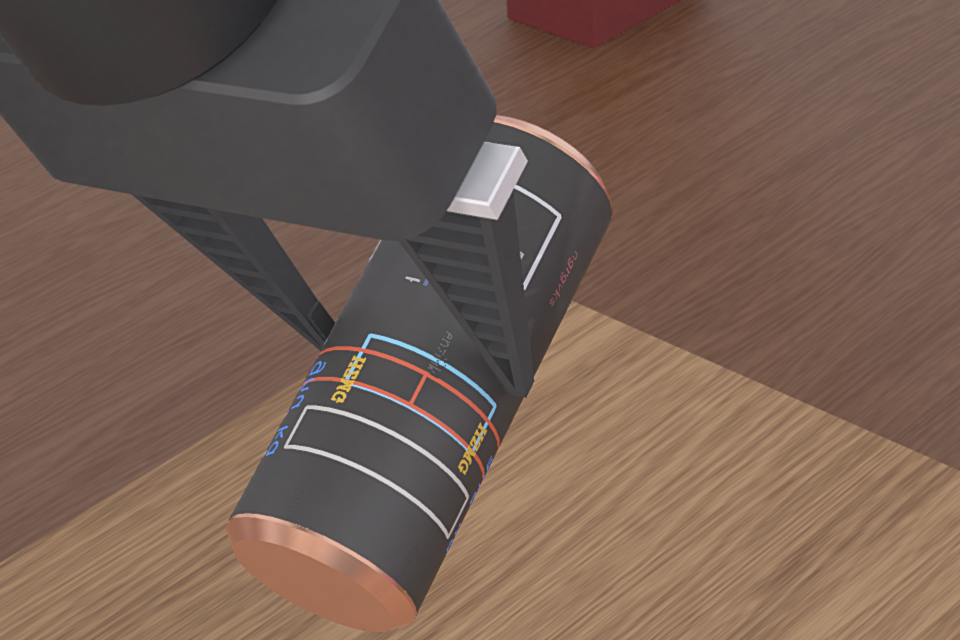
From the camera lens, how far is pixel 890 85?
3181 millimetres

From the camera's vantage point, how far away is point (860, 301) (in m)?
2.718

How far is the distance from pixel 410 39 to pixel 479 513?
577 mm

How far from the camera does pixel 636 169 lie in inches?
118.66

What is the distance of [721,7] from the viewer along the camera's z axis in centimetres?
341.8

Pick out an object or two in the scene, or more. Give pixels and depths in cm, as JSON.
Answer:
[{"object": "can", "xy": [407, 412], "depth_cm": 56.8}]

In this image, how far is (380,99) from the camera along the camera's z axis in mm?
464

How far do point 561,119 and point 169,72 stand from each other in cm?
269.3

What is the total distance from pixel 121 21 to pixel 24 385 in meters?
2.251

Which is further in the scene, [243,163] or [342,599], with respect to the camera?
[342,599]

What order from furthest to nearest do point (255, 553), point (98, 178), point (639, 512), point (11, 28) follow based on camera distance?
point (639, 512), point (255, 553), point (98, 178), point (11, 28)

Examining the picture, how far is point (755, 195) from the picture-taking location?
294.2cm

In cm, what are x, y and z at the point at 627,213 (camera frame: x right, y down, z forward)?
(18.8, -13.6, 291.9)

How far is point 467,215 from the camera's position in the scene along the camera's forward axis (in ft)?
1.677

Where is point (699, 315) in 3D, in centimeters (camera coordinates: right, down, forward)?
(26.0, -0.5, 270.9)

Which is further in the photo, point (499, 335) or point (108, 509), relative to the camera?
point (108, 509)

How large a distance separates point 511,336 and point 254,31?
0.380ft

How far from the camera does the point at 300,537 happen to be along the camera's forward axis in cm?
55.5
